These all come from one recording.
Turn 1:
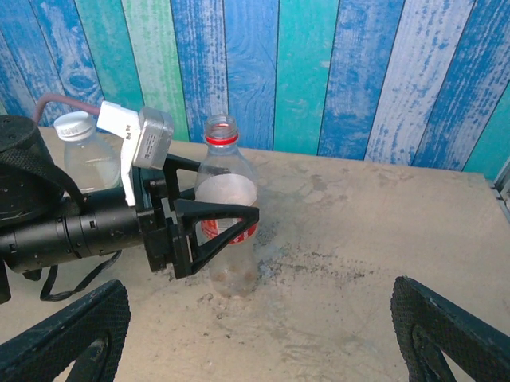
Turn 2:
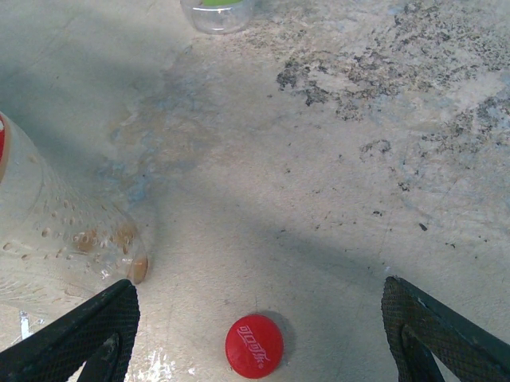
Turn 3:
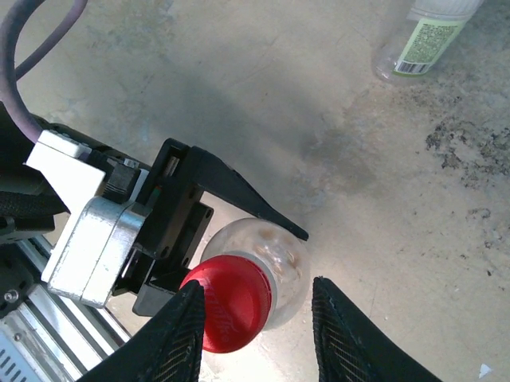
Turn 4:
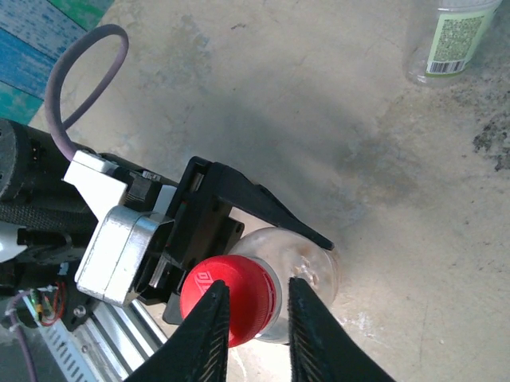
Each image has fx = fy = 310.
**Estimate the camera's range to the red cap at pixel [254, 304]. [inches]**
4.0 in

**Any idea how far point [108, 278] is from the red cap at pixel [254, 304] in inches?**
3.2 in

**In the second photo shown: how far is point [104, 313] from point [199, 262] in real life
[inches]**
4.3 in

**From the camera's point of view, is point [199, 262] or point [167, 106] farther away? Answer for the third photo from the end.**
Point [167, 106]

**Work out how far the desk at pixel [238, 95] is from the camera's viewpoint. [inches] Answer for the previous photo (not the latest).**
14.7 in

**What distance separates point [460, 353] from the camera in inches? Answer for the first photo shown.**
2.5 in

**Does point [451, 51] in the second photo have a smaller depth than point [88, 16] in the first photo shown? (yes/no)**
Yes

